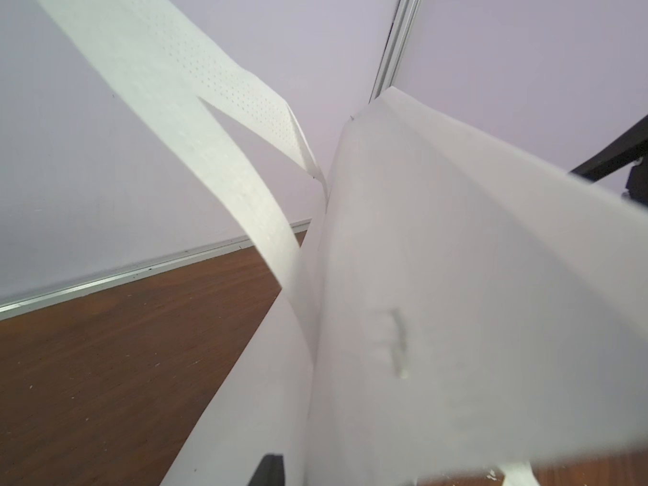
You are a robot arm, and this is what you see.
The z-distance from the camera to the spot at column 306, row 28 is 49.7 centimeters.
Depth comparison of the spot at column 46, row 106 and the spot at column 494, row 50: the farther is the spot at column 494, row 50.
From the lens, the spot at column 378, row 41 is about 63.3 centimeters away.
